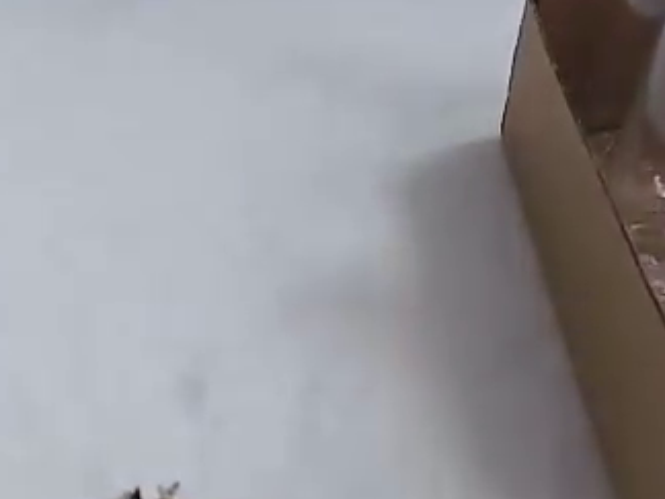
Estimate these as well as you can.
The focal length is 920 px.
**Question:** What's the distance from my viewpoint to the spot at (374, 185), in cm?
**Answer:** 31.1 cm

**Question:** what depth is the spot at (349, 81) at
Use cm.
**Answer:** 35.2 cm

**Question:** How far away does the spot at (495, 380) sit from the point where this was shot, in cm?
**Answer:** 25.8 cm

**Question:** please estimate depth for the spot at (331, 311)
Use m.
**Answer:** 0.272 m

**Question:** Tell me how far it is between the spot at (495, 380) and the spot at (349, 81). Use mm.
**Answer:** 140 mm

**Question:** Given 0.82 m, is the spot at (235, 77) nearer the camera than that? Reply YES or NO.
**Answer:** YES

